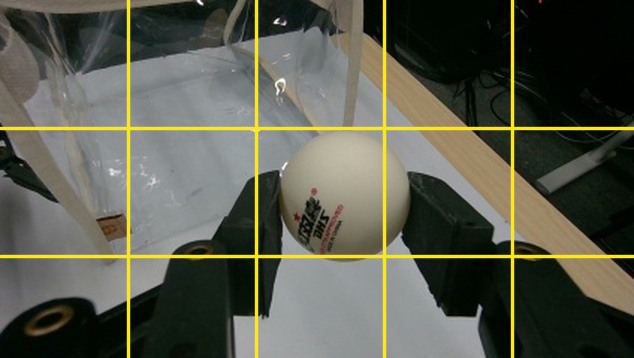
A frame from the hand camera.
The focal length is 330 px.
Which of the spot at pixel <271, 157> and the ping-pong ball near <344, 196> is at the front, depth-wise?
the ping-pong ball near <344, 196>
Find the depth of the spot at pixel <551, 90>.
154.6 cm
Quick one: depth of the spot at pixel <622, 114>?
151.7 cm
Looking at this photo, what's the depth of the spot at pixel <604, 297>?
33.5 cm
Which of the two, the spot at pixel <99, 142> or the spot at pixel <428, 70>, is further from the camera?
the spot at pixel <428, 70>
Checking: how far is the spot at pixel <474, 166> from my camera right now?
42.2 cm
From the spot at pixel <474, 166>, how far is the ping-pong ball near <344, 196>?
40.5 cm
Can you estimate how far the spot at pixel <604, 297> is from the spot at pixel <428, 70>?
143.6 cm
